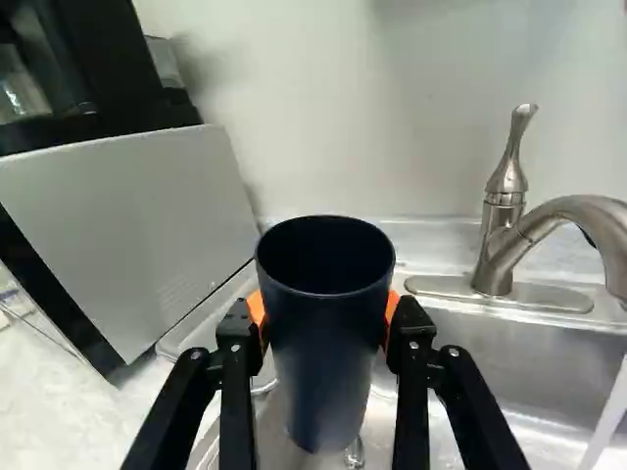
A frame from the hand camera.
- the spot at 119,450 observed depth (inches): 10.5
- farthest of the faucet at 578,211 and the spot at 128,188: spot at 128,188
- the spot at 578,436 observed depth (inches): 13.4
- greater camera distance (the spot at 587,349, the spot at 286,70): spot at 286,70
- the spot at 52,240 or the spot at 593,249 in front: spot at 52,240
